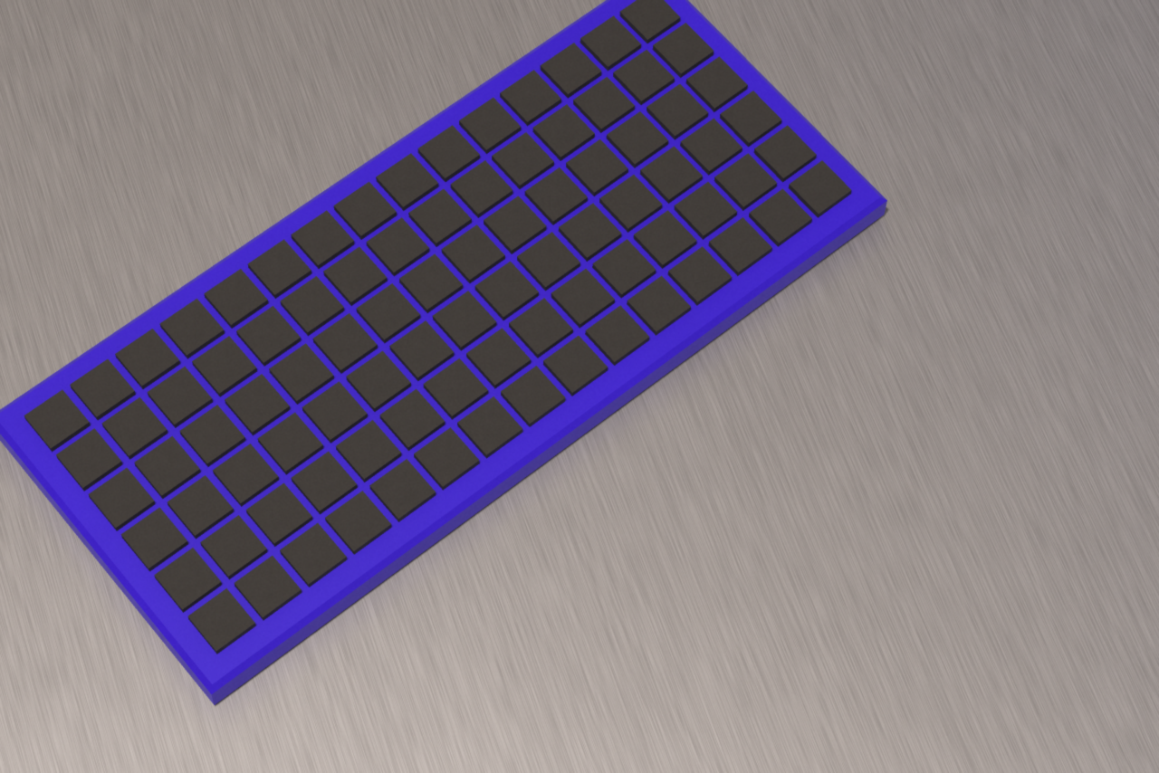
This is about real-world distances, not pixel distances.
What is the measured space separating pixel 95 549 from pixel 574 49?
25.7 cm

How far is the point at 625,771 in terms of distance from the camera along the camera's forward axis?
948mm

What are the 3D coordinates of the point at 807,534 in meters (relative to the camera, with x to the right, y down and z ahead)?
(0.078, 0.051, 0.988)

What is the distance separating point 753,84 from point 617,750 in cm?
25.8

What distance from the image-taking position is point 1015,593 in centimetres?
98.0

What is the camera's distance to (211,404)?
3.247ft

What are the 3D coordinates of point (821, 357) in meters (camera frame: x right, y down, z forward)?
(0.086, -0.010, 1.019)

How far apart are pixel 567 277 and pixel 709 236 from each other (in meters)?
0.054

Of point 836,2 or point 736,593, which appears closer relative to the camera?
point 736,593

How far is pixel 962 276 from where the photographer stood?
3.397 feet

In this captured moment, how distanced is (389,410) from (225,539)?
0.238 ft

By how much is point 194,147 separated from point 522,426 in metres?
0.171

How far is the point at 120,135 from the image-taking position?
1.053 meters

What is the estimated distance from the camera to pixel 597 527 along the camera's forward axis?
0.988 m

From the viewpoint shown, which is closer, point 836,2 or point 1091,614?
point 1091,614

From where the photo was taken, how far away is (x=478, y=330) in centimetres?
100.2

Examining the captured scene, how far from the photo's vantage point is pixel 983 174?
1055mm

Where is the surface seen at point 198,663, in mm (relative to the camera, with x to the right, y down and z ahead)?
(-126, 92, 947)

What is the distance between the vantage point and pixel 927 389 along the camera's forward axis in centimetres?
101.5

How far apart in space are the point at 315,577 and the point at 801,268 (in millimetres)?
210
